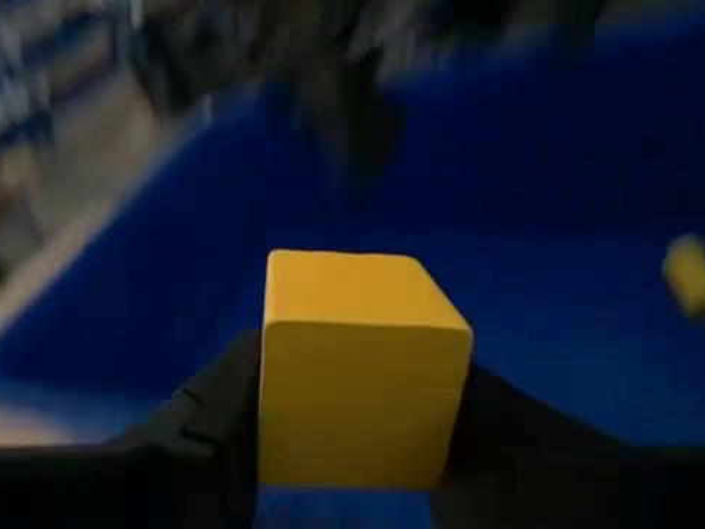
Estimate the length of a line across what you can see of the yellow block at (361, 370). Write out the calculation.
True size ≈ 3.0 cm
Opposite edges: (262, 366), (465, 376)
Size in pixels = √((465 − 262)² + (376 − 366)²) = 203 px
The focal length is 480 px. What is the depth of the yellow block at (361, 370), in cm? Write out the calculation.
Depth = focal length × true size / size in pixels = 480 × 3.0 / 203 = 7.1 cm
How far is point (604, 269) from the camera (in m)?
0.464
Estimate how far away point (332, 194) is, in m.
0.596
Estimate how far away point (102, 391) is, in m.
0.460
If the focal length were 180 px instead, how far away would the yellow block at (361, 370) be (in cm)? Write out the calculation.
Depth = focal length × true size / size in pixels = 180 × 3.0 / 203 = 2.7 cm
